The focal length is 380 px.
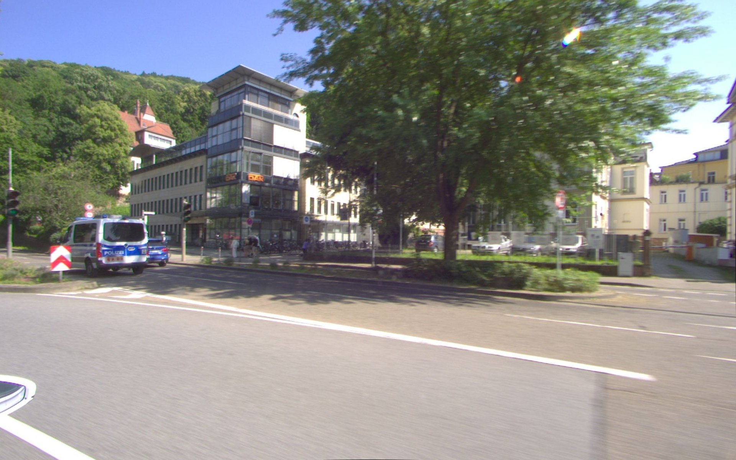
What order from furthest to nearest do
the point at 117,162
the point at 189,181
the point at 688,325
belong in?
1. the point at 117,162
2. the point at 189,181
3. the point at 688,325

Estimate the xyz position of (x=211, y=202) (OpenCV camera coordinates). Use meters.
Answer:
(-17.59, -3.75, 42.13)

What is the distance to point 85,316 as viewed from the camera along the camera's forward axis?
742 cm

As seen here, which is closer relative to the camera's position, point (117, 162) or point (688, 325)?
point (688, 325)

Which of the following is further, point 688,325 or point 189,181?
point 189,181

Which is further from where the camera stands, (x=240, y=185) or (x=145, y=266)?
(x=240, y=185)

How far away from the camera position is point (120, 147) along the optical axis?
239ft

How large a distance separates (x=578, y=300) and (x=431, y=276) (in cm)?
470

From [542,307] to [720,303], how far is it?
5.91 m

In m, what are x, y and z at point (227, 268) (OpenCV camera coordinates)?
(-7.22, 1.58, 19.35)

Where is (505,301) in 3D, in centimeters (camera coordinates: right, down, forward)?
(381, 172, 1049)

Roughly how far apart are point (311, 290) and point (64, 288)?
24.1 ft

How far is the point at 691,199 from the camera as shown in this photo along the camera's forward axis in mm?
51122

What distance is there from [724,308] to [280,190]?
125 feet

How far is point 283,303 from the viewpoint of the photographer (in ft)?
29.9

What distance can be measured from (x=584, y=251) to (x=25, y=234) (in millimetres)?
56267

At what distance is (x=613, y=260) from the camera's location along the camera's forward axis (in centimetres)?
1877

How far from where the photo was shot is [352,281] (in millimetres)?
14672

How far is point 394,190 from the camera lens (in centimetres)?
1645

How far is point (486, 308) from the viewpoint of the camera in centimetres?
908

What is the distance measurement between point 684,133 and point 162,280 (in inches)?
765

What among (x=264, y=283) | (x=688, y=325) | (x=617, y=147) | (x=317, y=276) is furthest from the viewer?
(x=317, y=276)

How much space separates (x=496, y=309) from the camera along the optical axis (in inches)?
356
